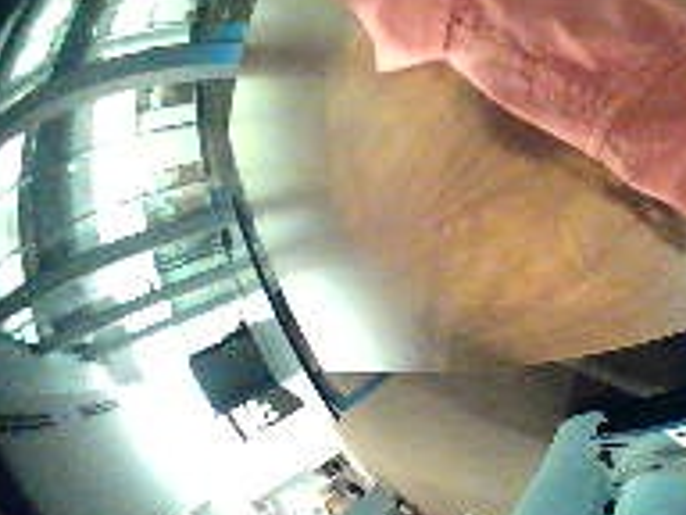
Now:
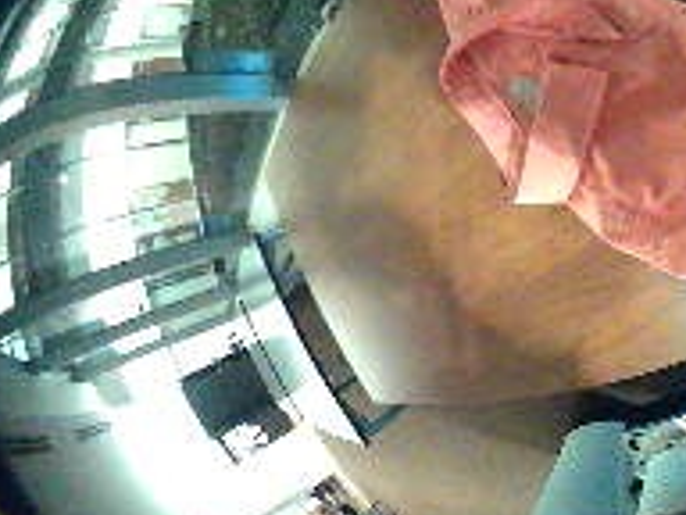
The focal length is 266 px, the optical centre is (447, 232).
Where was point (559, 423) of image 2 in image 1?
[555, 410]
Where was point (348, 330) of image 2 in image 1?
[291, 285]
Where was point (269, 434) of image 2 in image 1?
[279, 411]
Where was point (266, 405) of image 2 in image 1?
[275, 383]
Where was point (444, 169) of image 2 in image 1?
[334, 66]
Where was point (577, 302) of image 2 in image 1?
[481, 215]
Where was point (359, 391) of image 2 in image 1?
hidden
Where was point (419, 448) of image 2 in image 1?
[418, 428]
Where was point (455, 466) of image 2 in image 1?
[452, 448]
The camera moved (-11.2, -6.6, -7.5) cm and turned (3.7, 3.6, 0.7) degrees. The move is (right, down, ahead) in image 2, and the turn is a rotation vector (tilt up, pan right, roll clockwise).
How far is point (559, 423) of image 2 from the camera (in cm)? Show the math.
Same point in image 1: (555, 410)
Lens distortion: too large to triangulate
Depth by eye ~ 111.3 cm
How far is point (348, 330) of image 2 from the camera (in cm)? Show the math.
Same point in image 1: (291, 285)
Lens distortion: too large to triangulate
Depth by eye ~ 48.4 cm
